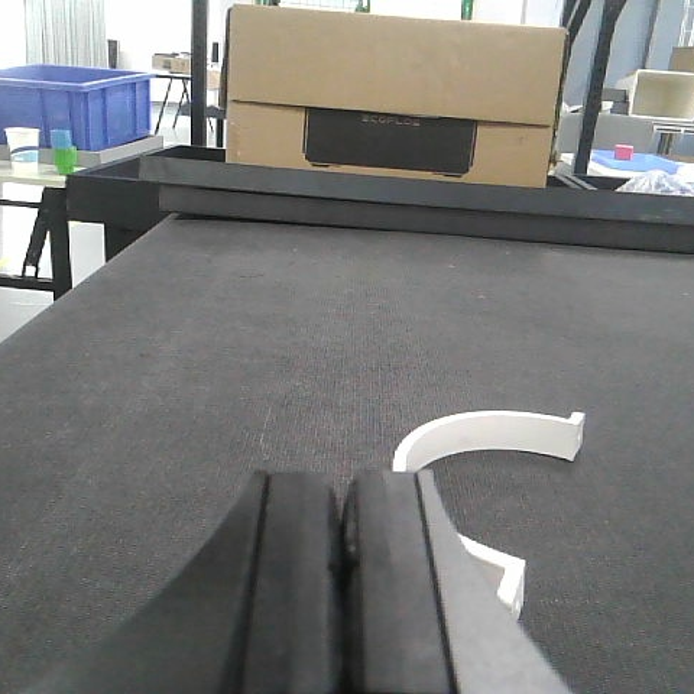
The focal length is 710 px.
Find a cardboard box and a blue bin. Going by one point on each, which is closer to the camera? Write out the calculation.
Cardboard box: at (395, 94), depth: about 97.1 cm
Blue bin: at (48, 99), depth: about 149.5 cm
Compare the depths: 97.1 < 149.5
Answer: cardboard box
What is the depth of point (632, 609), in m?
0.327
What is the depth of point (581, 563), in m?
0.354
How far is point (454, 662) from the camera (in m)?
0.070
